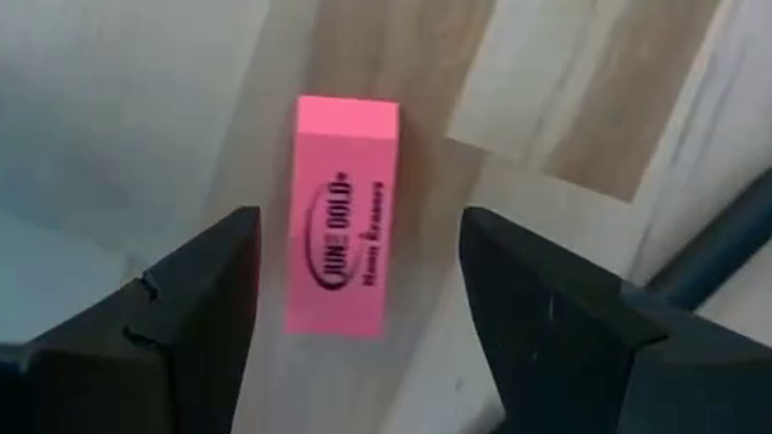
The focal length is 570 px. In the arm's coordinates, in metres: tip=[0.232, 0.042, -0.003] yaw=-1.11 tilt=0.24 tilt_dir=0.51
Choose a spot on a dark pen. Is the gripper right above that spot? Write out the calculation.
Dark pen: pixel (743, 223)
Going straight down, the gripper lands at: (369, 229)
Offset right in the picture ≈ 0.079 m
Offset up in the picture ≈ 0.000 m
Picture right, in the arm's axes = (cos(yaw), sin(yaw)) = (cos(-1.11), sin(-1.11)) = (0.445, -0.896)
Picture up, in the arm's axes = (-sin(yaw), cos(yaw)) = (0.896, 0.445)
Move = offset right · picture right + offset up · picture up = 0.079 · (0.445, -0.896) + 0.000 · (0.896, 0.445) = (0.035, -0.071) m
Goal = tip + move = (0.232, 0.042) + (0.035, -0.071) = (0.267, -0.029) m
Length of the move = √(0.035² + (-0.071)²) = 0.079 m
Lined up (within 0.02 m)? 0.079 ≥ 0.02, so no
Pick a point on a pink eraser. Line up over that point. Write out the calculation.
Pink eraser: pixel (345, 218)
Going straight down, the gripper lands at: (369, 229)
Offset right in the picture ≈ -0.004 m
Offset up in the picture ≈ 0.002 m
Picture right, in the arm's axes = (cos(yaw), sin(yaw)) = (cos(-1.11), sin(-1.11)) = (0.445, -0.896)
Picture up, in the arm's axes = (-sin(yaw), cos(yaw)) = (0.896, 0.445)
Move = offset right · picture right + offset up · picture up = -0.004 · (0.445, -0.896) + 0.002 · (0.896, 0.445) = (0.000, 0.004) m
Goal = tip + move = (0.232, 0.042) + (0.000, 0.004) = (0.232, 0.046) m
Length of the move = √(0.000² + 0.004²) = 0.004 m
Lined up before the move (within 0.02 m)? 0.004 < 0.02, so yes
